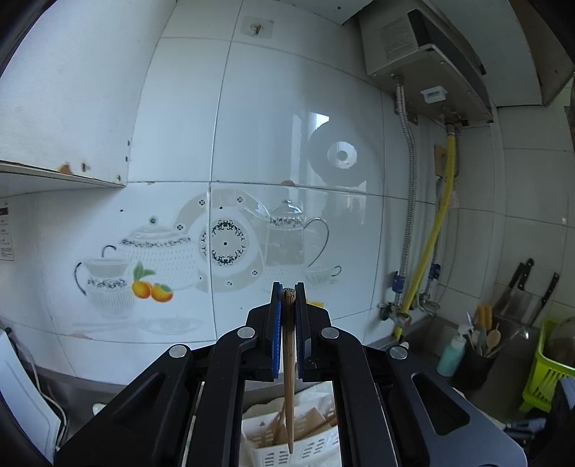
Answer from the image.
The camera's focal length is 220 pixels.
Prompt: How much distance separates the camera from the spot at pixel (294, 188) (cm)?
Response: ~34.1 cm

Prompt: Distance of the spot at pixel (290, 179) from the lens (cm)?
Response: ~33.6 cm

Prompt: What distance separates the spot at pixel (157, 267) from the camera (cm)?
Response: ~27.1 cm

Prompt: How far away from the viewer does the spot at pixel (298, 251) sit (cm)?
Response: ~35.8 cm

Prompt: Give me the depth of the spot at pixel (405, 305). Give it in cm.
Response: ~49.7 cm

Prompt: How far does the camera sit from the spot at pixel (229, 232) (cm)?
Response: ~30.9 cm

